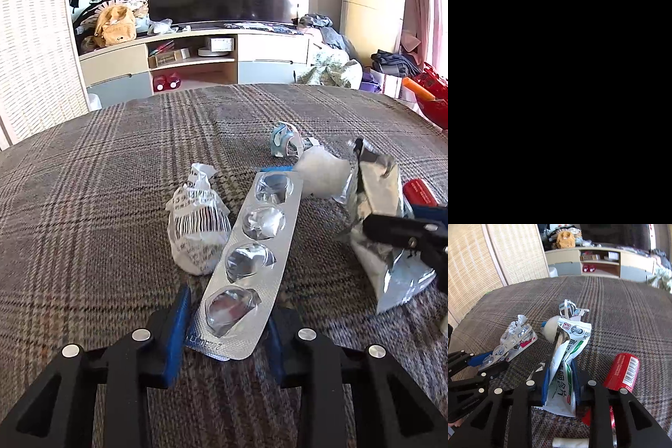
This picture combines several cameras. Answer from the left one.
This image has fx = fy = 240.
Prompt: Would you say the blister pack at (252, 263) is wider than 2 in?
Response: No

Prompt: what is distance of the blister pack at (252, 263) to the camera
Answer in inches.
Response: Close to 4.3 in.

